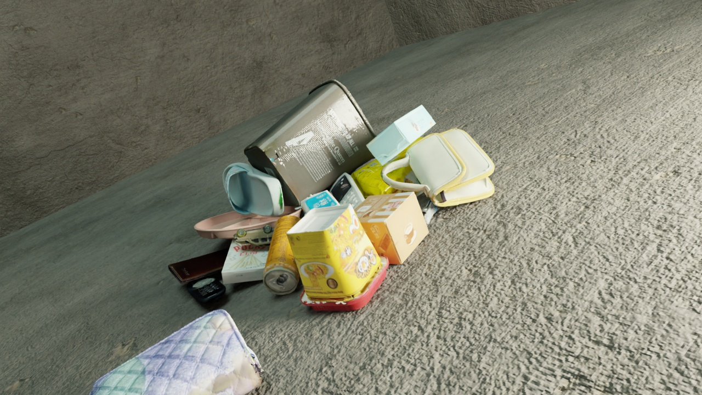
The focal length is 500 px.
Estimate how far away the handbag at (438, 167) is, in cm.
88.9
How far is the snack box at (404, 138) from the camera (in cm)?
97.3
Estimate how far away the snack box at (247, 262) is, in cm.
94.0
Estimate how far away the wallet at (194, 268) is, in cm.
97.7
